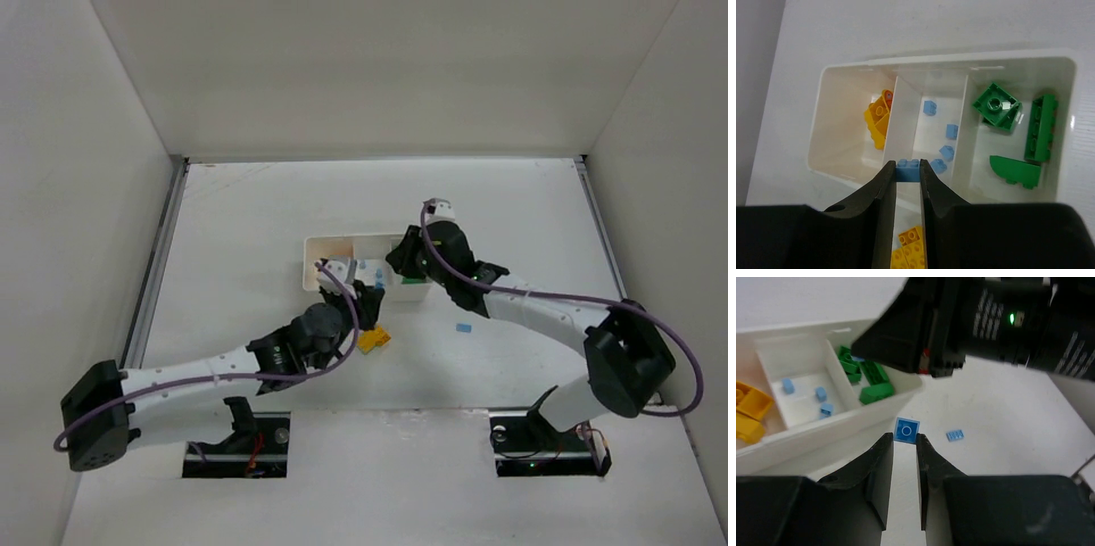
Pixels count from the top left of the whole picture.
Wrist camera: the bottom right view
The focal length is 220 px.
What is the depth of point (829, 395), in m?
0.342
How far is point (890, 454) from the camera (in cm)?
11.6
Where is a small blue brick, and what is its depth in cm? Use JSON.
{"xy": [906, 430], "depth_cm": 15.4}
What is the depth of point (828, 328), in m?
0.297
